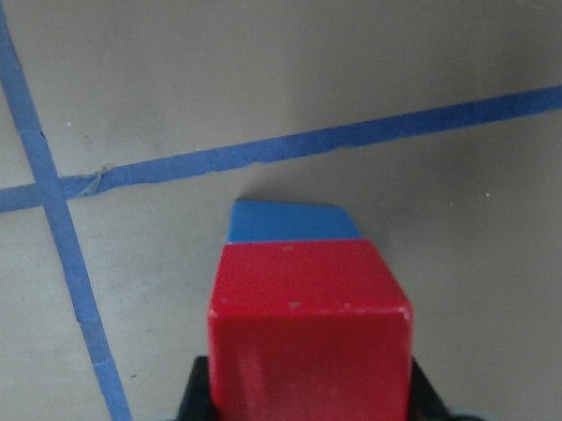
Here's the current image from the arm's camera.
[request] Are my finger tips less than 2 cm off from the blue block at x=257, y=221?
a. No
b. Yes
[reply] a. No
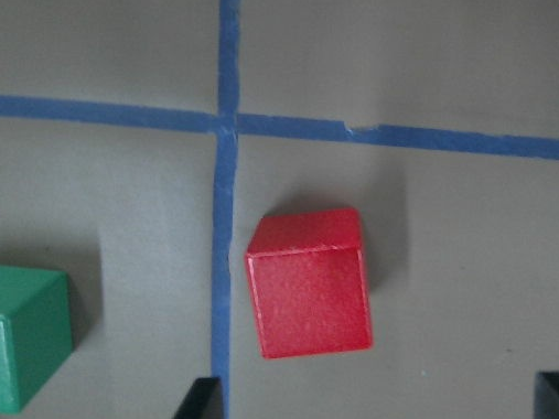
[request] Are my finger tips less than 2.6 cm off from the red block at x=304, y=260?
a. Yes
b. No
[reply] b. No
